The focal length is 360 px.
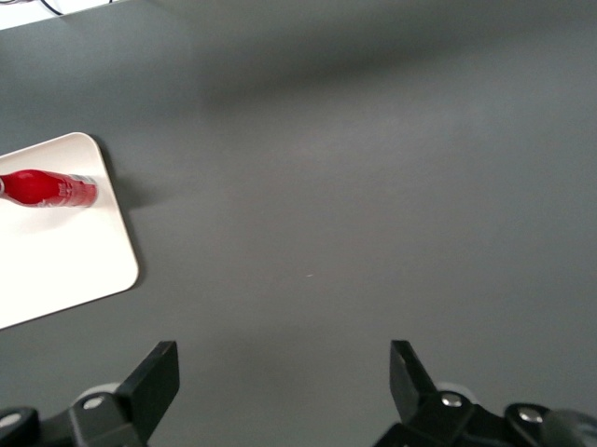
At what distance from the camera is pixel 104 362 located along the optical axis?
603 mm

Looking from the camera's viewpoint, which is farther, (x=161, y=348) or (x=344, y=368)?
(x=344, y=368)

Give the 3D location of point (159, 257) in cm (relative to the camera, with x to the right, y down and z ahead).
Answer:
(-23.8, 5.6, 59.3)

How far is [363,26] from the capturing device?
57.0cm

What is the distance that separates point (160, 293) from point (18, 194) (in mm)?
246

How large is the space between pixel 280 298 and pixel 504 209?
1.288 ft

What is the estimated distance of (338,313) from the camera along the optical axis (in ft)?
1.944

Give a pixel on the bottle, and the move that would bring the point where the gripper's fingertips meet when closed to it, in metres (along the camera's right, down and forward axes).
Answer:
(47,189), offset (-0.335, -0.100, 0.324)

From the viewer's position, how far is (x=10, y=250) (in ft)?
1.950

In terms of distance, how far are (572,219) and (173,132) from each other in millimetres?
663

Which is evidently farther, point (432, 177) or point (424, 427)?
point (432, 177)

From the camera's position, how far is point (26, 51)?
58.0cm

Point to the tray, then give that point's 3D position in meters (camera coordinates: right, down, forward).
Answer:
[113, 250], at (-0.313, 0.045, 0.591)

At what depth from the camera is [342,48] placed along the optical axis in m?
0.572

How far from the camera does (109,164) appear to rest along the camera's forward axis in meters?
0.586

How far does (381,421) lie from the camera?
0.601 m

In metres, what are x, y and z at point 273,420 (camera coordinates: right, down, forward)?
(-0.049, 0.333, 0.603)

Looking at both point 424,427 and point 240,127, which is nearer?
point 424,427

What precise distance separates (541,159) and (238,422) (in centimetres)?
66.4
